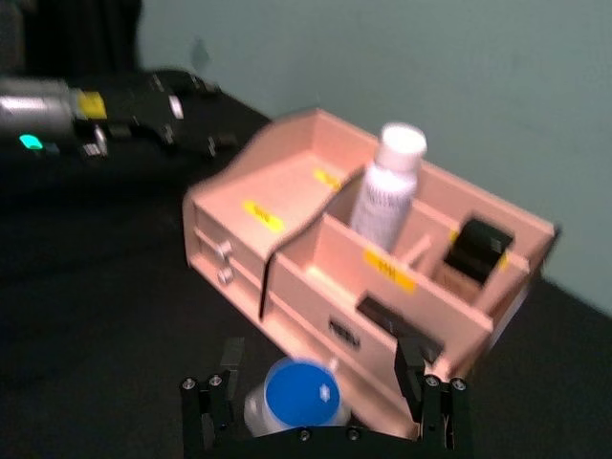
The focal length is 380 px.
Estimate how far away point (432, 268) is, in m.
0.345
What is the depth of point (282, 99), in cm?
69.3
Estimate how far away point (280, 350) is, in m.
0.341
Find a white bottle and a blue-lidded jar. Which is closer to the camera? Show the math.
White bottle: at (388, 189), depth ≈ 29.0 cm
Blue-lidded jar: at (293, 396), depth ≈ 25.7 cm
Depths: 25.7 < 29.0
Answer: blue-lidded jar
